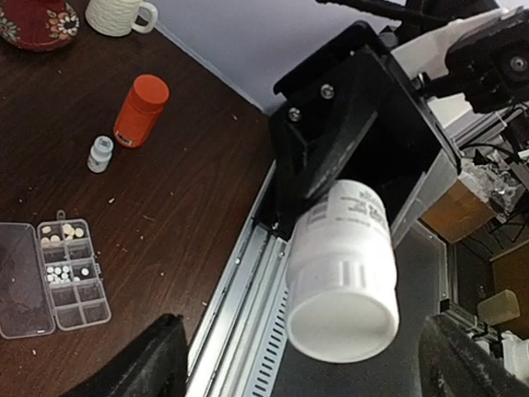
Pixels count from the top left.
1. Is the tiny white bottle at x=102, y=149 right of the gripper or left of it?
left
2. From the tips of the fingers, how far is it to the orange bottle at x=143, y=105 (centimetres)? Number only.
42.2
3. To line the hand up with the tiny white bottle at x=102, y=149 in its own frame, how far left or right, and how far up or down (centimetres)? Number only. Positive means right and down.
-25.7, 9.1
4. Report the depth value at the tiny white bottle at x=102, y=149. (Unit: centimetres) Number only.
42.4
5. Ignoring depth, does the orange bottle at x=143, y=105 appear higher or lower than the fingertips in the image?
higher
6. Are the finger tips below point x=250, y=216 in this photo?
yes
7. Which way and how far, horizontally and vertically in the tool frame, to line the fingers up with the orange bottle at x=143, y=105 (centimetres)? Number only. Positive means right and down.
-20.8, 4.9
